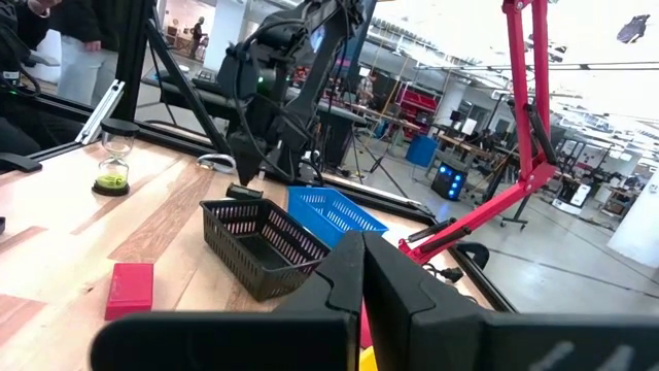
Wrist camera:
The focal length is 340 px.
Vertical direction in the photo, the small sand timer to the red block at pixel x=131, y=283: down.
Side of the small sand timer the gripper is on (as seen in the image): right
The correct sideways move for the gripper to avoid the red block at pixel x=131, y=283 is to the right.
